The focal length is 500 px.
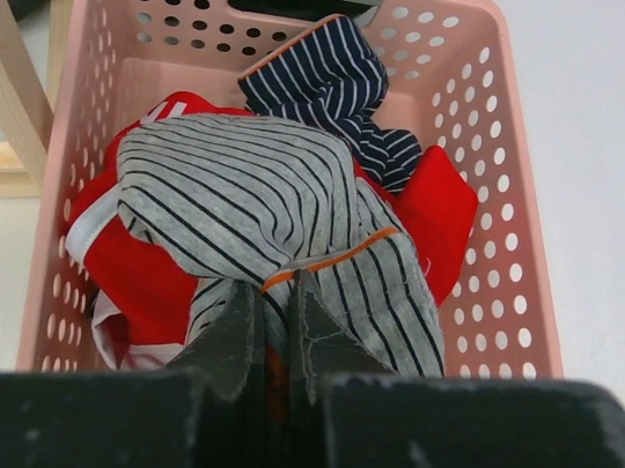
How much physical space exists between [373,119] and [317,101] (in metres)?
0.09

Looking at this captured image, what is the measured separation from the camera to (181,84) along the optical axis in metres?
0.29

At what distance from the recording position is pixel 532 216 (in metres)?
0.23

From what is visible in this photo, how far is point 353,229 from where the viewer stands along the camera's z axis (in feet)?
0.50

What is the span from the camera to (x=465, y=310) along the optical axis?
0.27m

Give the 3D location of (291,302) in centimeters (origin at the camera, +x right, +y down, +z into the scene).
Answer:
(-0.5, 1.6, 11.5)

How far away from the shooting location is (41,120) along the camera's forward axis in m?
0.18

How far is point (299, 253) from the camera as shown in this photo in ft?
0.47

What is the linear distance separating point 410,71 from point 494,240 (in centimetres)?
12.1

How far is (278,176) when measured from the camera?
0.484 ft

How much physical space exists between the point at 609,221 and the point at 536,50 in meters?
0.14

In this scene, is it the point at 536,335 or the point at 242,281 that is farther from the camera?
the point at 536,335

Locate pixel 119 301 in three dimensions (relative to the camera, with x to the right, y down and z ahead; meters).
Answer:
(-0.069, 0.024, 0.175)

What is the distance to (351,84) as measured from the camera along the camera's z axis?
9.58 inches

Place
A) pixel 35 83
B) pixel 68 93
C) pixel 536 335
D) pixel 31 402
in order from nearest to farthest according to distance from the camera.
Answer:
1. pixel 31 402
2. pixel 35 83
3. pixel 68 93
4. pixel 536 335

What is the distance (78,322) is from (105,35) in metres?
0.14

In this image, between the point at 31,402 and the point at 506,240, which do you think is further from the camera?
the point at 506,240

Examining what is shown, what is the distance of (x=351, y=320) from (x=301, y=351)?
57mm

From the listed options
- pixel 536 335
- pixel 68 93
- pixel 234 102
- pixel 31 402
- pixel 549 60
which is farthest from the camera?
pixel 549 60

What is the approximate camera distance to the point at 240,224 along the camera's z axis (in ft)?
0.45

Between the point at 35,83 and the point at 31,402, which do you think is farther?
the point at 35,83

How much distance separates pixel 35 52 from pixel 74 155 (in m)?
0.12

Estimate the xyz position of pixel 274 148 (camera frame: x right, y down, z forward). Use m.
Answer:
(-0.012, -0.027, 0.155)
